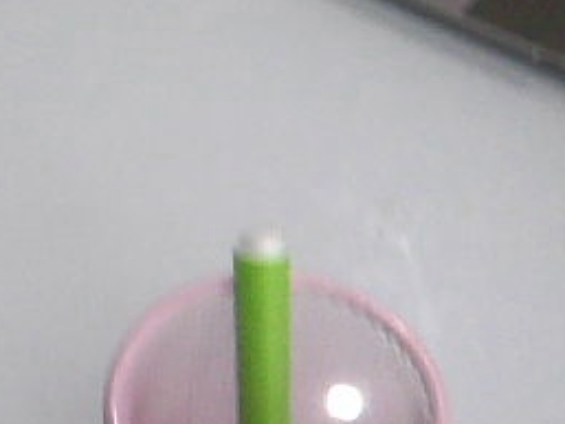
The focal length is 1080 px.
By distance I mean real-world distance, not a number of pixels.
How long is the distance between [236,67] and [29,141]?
106 mm

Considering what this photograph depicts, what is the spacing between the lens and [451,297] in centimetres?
43.6

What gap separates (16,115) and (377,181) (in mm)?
163

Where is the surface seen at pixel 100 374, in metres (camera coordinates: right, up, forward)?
(-0.068, -0.061, 0.398)

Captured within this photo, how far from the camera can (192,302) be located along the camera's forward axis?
299mm

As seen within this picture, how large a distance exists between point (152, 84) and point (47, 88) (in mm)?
49

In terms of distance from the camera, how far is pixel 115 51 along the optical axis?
0.514m

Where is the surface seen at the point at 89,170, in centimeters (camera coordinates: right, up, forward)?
(-8.4, 1.8, 46.3)

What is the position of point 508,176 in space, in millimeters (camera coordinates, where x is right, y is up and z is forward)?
(95, 15, 481)

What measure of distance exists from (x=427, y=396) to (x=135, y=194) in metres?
0.202

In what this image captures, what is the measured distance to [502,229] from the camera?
1.514ft

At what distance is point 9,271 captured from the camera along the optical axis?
1.393 feet

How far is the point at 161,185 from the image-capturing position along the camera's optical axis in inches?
18.16

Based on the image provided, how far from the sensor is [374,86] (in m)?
0.512

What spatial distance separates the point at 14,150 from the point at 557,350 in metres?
0.237

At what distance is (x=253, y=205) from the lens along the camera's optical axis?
1.505 ft

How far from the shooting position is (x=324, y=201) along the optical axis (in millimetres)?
464
